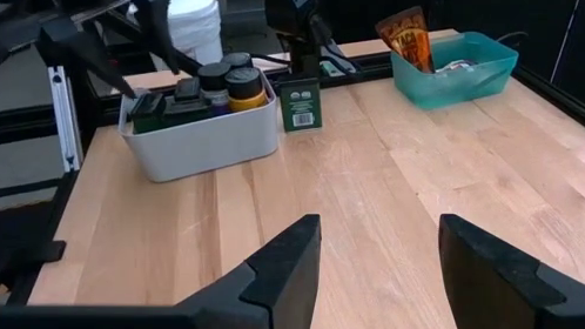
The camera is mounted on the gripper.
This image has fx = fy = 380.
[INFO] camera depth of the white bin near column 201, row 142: 48.4 cm
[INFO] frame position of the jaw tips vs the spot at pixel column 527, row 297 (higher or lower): higher
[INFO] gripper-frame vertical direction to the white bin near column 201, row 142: down
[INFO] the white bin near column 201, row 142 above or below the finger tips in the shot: above
